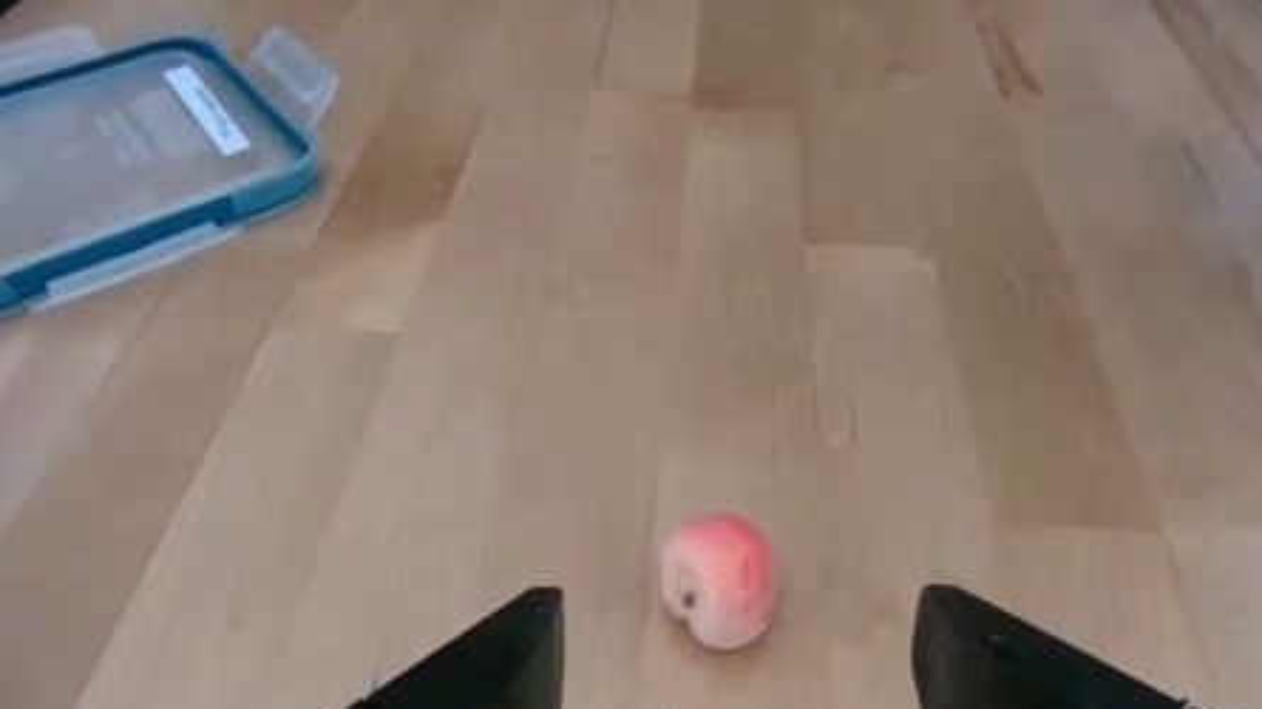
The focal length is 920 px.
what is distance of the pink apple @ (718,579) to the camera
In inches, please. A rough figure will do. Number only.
9
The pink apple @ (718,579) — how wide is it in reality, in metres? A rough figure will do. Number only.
0.03
